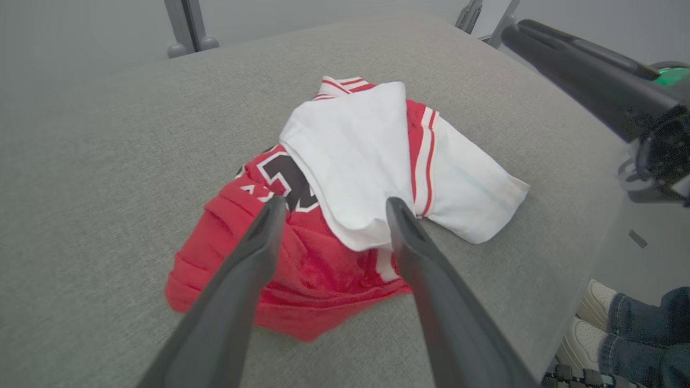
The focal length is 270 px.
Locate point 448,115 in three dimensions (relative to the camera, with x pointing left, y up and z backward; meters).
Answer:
(-0.125, 0.087, -0.311)

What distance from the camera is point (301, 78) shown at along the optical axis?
0.308 meters

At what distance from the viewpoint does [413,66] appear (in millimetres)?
366

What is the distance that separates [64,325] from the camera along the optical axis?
0.142 m

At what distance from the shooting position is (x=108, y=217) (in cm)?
18.0

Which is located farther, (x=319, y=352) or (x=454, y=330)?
(x=319, y=352)

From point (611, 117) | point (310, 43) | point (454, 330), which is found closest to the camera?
point (454, 330)

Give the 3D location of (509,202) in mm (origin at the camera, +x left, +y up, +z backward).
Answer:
(-153, -13, -240)

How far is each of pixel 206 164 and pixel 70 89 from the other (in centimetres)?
20.4

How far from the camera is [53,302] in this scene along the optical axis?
0.147 m

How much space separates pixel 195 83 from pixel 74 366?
0.847 feet

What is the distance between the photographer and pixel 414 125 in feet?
0.851

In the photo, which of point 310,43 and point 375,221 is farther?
point 310,43

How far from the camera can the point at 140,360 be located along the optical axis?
140mm

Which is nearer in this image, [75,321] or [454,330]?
[454,330]

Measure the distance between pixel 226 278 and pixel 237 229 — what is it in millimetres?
72

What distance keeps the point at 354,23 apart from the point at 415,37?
10.8 cm

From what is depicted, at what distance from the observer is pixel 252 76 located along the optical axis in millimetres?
300

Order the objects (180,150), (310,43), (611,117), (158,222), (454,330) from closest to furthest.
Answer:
(454,330) → (611,117) → (158,222) → (180,150) → (310,43)

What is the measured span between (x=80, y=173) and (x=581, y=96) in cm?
33.0

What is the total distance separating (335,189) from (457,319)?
0.347 ft

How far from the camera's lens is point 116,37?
46.2 centimetres

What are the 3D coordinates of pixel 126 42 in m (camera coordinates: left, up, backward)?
(0.406, 0.276, -0.478)
